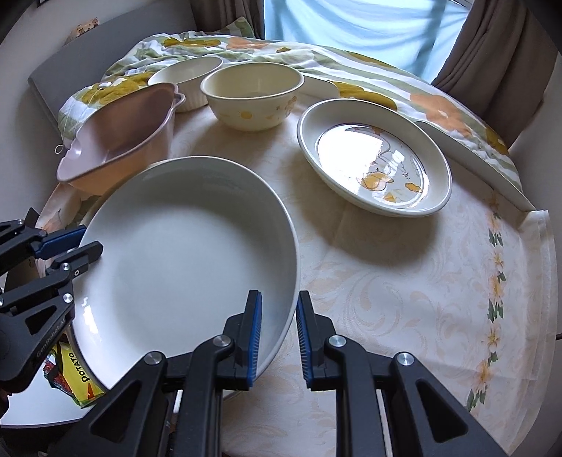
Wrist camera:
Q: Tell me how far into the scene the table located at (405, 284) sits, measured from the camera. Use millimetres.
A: Around 163 millimetres
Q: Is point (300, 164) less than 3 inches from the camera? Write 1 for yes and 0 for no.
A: 0
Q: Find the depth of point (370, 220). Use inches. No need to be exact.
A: Around 7 inches
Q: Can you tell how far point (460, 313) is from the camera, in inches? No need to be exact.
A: Around 6 inches
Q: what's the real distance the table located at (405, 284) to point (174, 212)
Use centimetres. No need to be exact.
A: Around 20 centimetres
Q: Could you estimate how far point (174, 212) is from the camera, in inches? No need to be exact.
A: Around 7 inches
